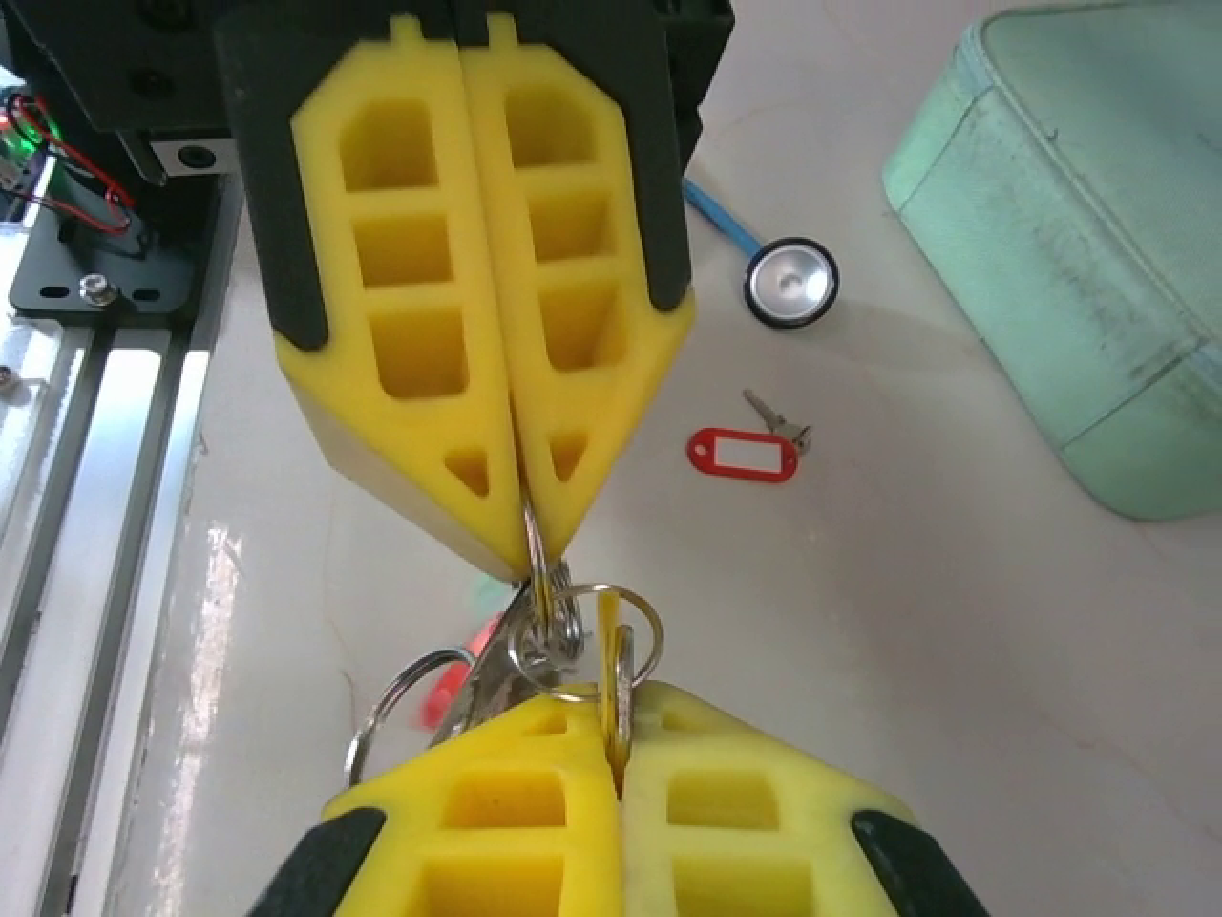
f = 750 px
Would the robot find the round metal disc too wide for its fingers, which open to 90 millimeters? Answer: No.
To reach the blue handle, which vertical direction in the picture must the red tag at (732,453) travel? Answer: Up.
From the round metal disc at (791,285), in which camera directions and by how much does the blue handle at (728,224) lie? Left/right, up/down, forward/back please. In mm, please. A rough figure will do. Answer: Left: 27 millimeters; up: 37 millimeters; forward: 22 millimeters.
